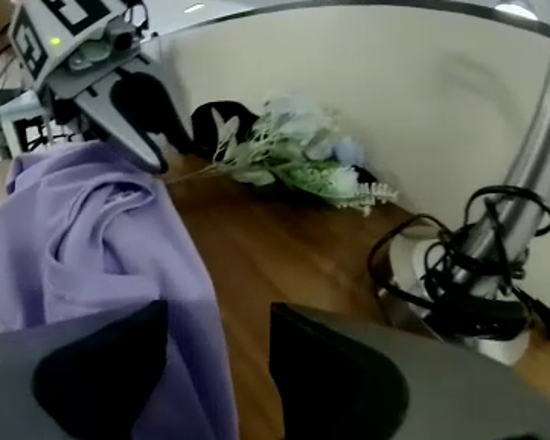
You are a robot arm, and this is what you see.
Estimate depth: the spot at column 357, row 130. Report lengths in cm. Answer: around 31.9 centimetres
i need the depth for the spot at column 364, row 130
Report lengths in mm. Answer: around 311 millimetres
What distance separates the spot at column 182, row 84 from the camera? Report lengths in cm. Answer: around 67.3 centimetres
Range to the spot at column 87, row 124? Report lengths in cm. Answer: around 14.0 centimetres
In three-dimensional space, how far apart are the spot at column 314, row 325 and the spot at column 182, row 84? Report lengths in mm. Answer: around 851 millimetres
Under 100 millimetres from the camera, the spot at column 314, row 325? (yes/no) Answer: yes
